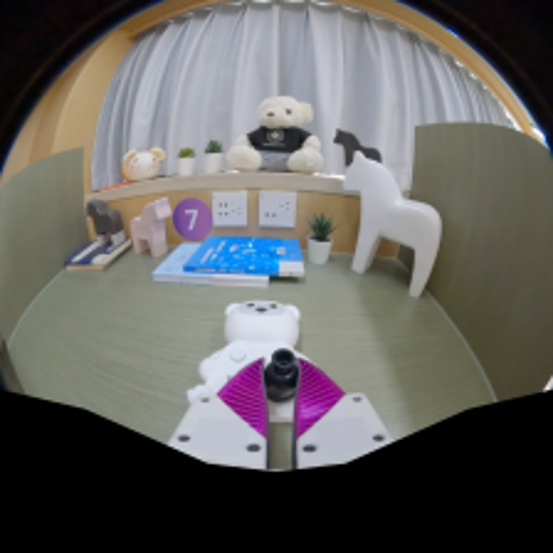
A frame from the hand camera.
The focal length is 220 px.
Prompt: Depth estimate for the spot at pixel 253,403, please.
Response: 9.2 cm

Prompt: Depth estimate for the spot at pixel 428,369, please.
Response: 22.3 cm

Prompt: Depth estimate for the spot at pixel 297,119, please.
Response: 45.7 cm

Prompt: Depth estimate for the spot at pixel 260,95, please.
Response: 66.8 cm

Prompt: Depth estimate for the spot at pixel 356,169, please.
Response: 39.0 cm

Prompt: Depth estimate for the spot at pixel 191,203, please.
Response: 50.0 cm

